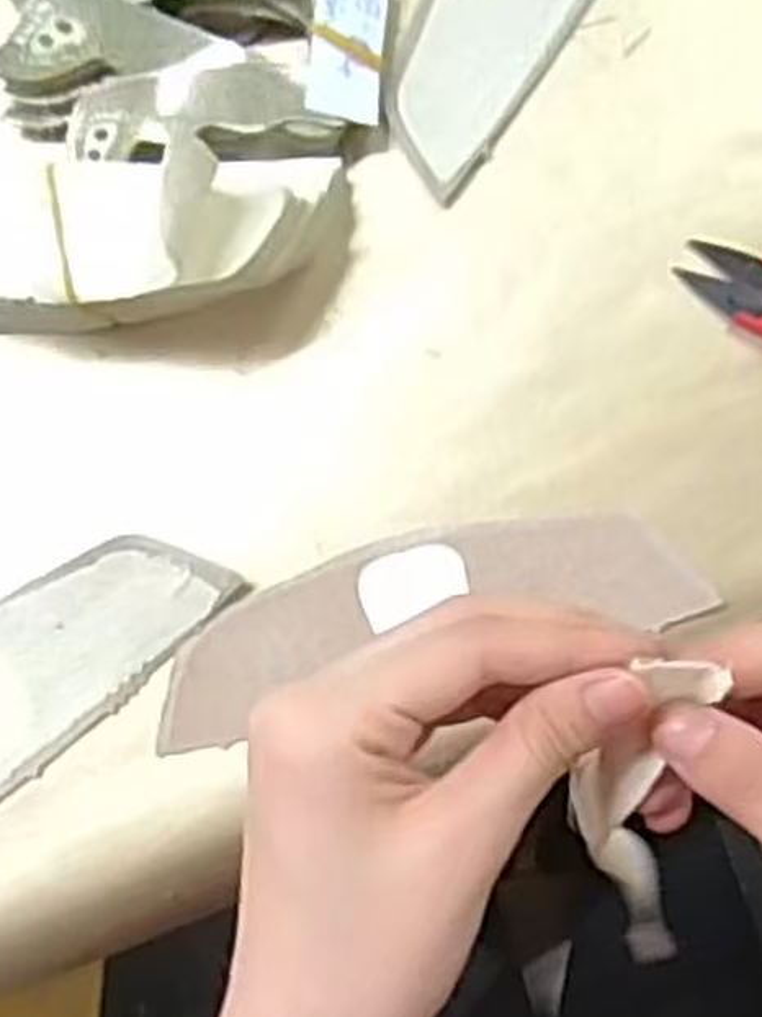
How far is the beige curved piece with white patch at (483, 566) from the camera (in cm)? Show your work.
Edges: (157, 734), (712, 587)
Actual span: about 18.5 cm
Span in pixels = sqrt((712 - 157)^2 + (734 - 587)^2) = 574 px
Focal length: about 1280 px
Distance = focal length * actual span / span in pixels = 1280 * 18.5 / 574 = 41.3 cm
